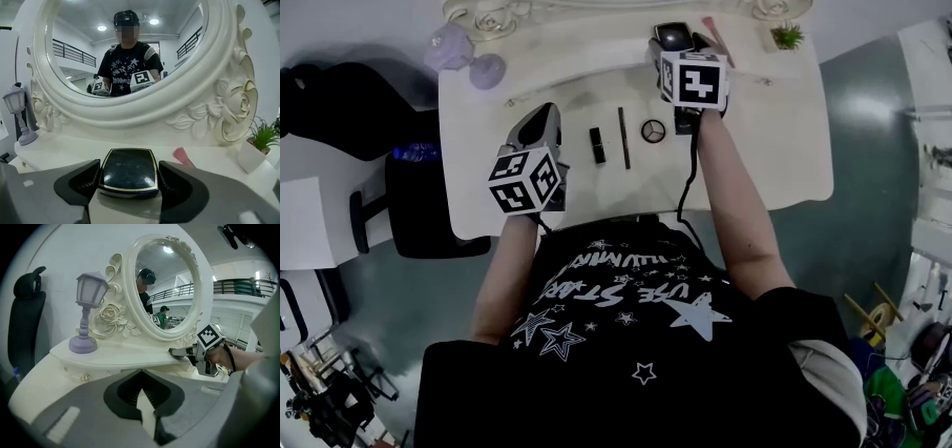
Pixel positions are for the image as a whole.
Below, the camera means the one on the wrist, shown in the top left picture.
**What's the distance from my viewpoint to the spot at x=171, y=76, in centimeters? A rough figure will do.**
12 centimeters

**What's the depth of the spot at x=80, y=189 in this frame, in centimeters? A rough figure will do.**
5 centimeters

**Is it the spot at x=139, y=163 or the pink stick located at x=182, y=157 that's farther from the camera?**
The pink stick located at x=182, y=157

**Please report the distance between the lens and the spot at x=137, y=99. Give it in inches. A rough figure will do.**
5 inches

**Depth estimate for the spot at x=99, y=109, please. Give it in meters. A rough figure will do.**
0.13 meters

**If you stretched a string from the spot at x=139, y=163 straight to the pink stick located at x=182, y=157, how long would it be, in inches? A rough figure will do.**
3 inches

